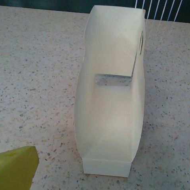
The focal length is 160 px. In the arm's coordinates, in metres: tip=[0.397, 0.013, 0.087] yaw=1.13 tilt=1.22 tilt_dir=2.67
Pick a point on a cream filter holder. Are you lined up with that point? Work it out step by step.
Cream filter holder: pixel (111, 91)
Spot straight below the gripper: (106, 186)
Error right in the picture ≈ 0.003 m
Error up in the picture ≈ 0.123 m
Picture right, in the arm's axes = (cos(yaw), sin(yaw)) = (cos(1.13), sin(1.13)) = (0.427, 0.904)
Picture up, in the arm's axes = (-sin(yaw), cos(yaw)) = (-0.904, 0.427)
Move = error right * picture right + error up * picture up = 0.003 * (0.427, 0.904) + 0.123 * (-0.904, 0.427) = (-0.110, 0.055) m
New position = tip + move = (0.397, 0.013) + (-0.110, 0.055) = (0.287, 0.068) m
Distance to move = sqrt((-0.110)^2 + 0.055^2) = 0.123 m
Lined up (within 0.02 m)? 0.123 >= 0.02, so no
